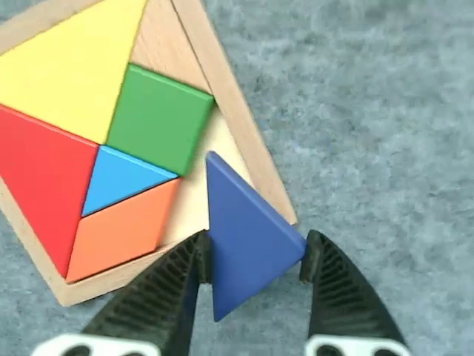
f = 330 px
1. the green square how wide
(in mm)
about 37 mm
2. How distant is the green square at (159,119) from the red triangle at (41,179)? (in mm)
about 63 mm
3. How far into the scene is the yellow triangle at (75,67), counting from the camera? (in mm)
about 140 mm
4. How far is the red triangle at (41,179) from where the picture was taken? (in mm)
about 152 mm
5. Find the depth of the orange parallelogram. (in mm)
about 155 mm
